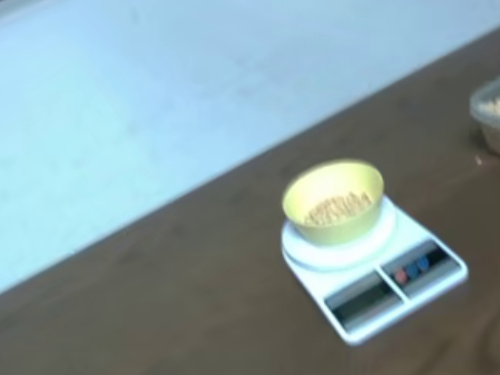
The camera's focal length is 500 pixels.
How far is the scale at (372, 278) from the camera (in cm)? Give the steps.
True size ~ 15.0 cm
Opposite edges: (309, 291), (419, 225)
Size in pixels = sqrt((419 - 309)**2 + (291 - 225)**2) = 128 px
Distance = focal length * true size / size in pixels = 500 * 15.0 / 128 = 58.6 cm
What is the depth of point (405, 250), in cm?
56.0
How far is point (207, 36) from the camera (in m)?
0.782
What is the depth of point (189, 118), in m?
0.828
